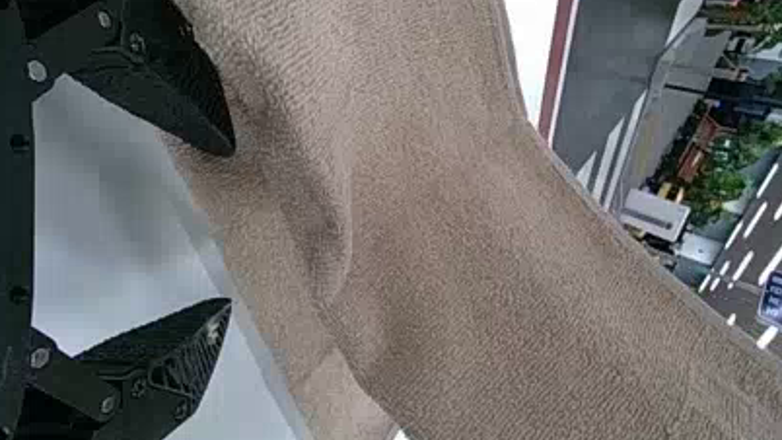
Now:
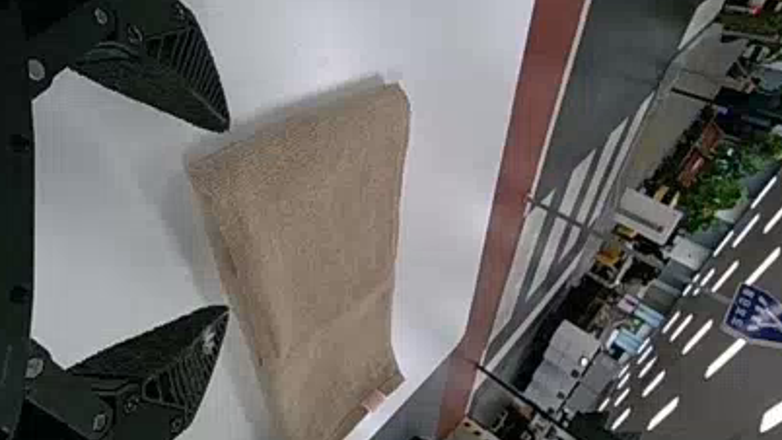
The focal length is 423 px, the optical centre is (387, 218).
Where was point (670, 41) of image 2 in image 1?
[656, 37]
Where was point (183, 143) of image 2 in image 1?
hidden
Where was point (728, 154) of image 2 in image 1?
[726, 146]
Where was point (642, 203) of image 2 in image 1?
[648, 201]
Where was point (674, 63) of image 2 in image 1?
[662, 60]
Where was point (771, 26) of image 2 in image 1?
[754, 15]
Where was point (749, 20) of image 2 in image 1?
[731, 12]
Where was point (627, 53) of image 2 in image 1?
[617, 52]
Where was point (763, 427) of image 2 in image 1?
out of view
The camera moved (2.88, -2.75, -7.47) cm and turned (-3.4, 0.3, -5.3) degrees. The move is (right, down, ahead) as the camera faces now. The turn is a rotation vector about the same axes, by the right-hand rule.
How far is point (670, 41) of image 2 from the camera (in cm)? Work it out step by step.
In image 1: (656, 37)
Lens distortion: small
Corrected for the turn = (656, 37) rotated by (3.4, -0.3, 5.3) degrees = (677, 34)
Disparity in x = 677 - 670 = 7 px, too small to triangulate
Estimated depth: about 478.8 cm
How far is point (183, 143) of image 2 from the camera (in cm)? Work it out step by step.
In image 1: hidden, so can't triangulate
Estimated depth: about 22.8 cm
